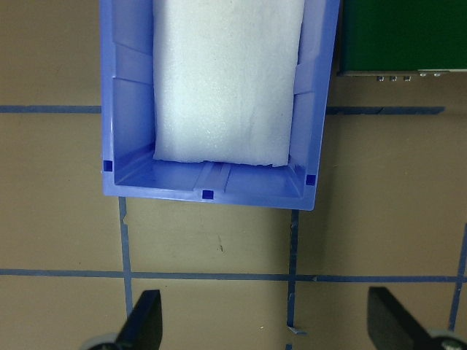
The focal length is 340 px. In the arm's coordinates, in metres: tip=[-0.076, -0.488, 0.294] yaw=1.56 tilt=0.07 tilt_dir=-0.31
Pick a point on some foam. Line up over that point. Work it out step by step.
Foam: pixel (226, 52)
Where the gripper would land: (253, 206)
Error right in the image ≈ -0.026 m
Error up in the image ≈ 0.155 m
Image right, in the arm's axes = (cos(yaw), sin(yaw)) = (cos(1.56), sin(1.56)) = (0.011, 1.000)
Image up, in the arm's axes = (-sin(yaw), cos(yaw)) = (-1.000, 0.011)
Move = error right · image right + error up · image up = -0.026 · (0.011, 1.000) + 0.155 · (-1.000, 0.011) = (-0.155, -0.024) m
Target = tip + move = (-0.076, -0.488) + (-0.155, -0.024) = (-0.231, -0.512) m
Length of the move = √((-0.155)² + (-0.024)²) = 0.157 m
Lined up already (within 0.02 m)? 0.157 ≥ 0.02, so no
